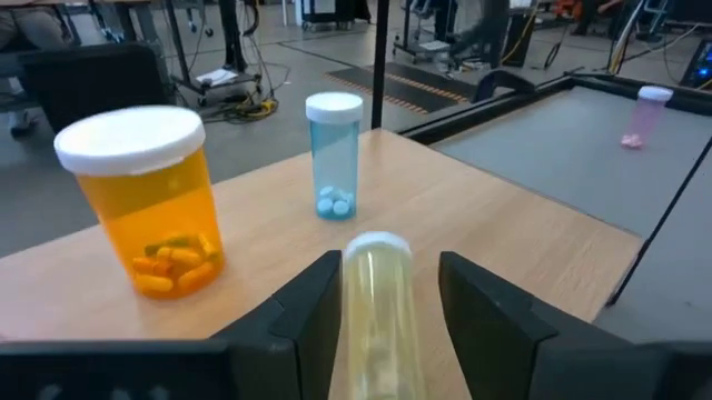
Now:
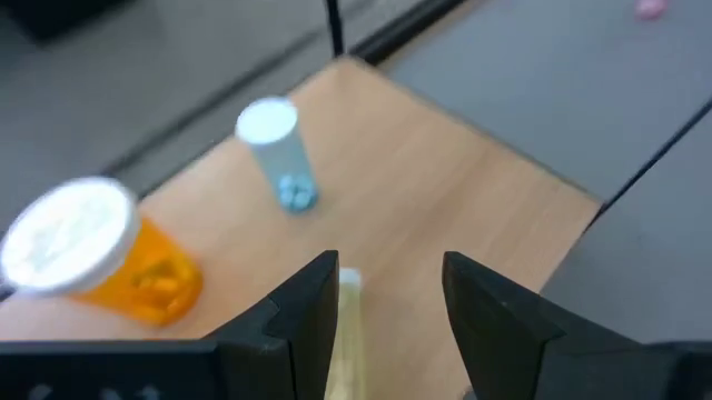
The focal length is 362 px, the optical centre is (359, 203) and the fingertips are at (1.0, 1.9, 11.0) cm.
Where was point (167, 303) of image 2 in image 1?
[179, 275]
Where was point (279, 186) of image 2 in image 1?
[320, 193]
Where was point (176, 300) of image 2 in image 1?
[191, 273]
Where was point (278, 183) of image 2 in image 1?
[320, 191]
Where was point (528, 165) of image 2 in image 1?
[563, 206]
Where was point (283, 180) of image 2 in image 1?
[325, 189]
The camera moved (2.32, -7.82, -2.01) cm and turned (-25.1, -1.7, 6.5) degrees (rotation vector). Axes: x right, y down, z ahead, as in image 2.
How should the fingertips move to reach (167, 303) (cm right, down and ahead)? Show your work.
Match in image 1: (179, 275)
Lens distortion: small
Without the rotation = (179, 275) rotated by (25.1, 1.7, -6.5) degrees = (193, 134)
Parallax in y = 134 - 303 = -169 px
Pixels from centre = 134 - 203 = -69 px
Depth = (focal length * move down - pixels from centre * move ahead) / parallax = (362 * (-7.82) - (-69) * (-2.01)) / (-169) = (-2830.84 - 138.69) / (-169) = -2969.53 / (-169) = 17.6 cm
Right of the camera = (x - centre x) * depth / focal length = (167 - 359) * 17.6 / 362 = -9.3 cm
Down from the camera = (y - centre y) * depth / focal length = (303 - 203) * 17.6 / 362 = 4.9 cm
From the fingertips = (right, down, depth) - fingertips = (-9.3, 4.9, 17.6) - (1.0, 1.9, 11.0) = (-10.3, 3.0, 6.6) cm
Is that point where the fingertips would close? no
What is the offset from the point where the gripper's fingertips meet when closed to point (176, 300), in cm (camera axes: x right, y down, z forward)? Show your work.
Match in image 1: (191, 273)
Lens distortion: small
Without the rotation = (191, 273) rotated by (25.1, 1.7, -6.5) degrees = (204, 130)
Parallax in y = 130 - 300 = -170 px
Pixels from centre = 130 - 203 = -73 px
Depth = (focal length * move down - pixels from centre * move ahead) / parallax = (362 * (-7.82) - (-73) * (-2.01)) / (-170) = (-2830.84 - 146.73) / (-170) = -2977.57 / (-170) = 17.5 cm
Right of the camera = (x - centre x) * depth / focal length = (176 - 359) * 17.5 / 362 = -8.8 cm
Down from the camera = (y - centre y) * depth / focal length = (300 - 203) * 17.5 / 362 = 4.7 cm
From the fingertips = (right, down, depth) - fingertips = (-8.8, 4.7, 17.5) - (1.0, 1.9, 11.0) = (-9.8, 2.8, 6.5) cm
Is that point where the fingertips would close? no
